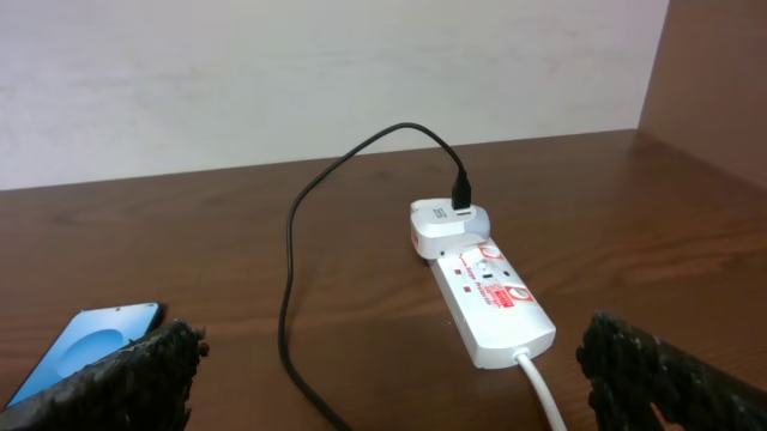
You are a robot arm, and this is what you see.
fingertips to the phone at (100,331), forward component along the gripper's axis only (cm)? ~17.1 centimetres
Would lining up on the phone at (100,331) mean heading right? no
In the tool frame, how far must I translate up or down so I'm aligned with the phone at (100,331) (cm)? down 14.5 centimetres
